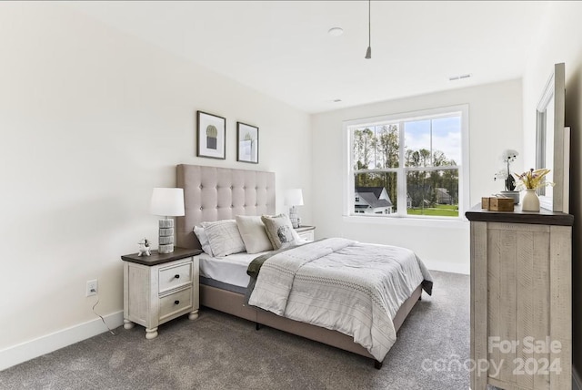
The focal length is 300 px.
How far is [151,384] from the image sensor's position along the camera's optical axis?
185 cm

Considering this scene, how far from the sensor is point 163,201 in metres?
2.68

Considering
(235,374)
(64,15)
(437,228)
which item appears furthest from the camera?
(437,228)

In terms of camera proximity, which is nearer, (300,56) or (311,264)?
(311,264)

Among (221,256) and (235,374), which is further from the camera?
(221,256)

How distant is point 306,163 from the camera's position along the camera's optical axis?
18.0ft

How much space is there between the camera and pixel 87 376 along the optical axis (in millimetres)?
1948

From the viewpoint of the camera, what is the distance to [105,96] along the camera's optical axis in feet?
8.57

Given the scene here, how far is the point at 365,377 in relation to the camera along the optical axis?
6.35 ft

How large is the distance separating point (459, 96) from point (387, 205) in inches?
76.0

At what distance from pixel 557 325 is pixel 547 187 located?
1.00 meters

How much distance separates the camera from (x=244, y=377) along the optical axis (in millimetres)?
1930

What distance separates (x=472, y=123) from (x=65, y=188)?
4.82 metres

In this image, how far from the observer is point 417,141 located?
4754mm

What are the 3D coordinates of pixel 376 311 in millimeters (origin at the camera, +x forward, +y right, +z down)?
(1996, 569, 776)

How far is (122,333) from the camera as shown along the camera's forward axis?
8.37 feet

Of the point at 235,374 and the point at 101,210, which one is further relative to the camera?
the point at 101,210

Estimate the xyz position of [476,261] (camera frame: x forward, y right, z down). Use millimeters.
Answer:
(1646, 1022, 364)

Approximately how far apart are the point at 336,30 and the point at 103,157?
2.34m

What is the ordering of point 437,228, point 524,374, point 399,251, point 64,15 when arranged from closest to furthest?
point 524,374
point 64,15
point 399,251
point 437,228

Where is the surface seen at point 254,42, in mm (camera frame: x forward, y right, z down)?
(2910, -359, -1486)

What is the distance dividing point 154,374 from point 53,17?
2739 millimetres

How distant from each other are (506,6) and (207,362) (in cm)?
354
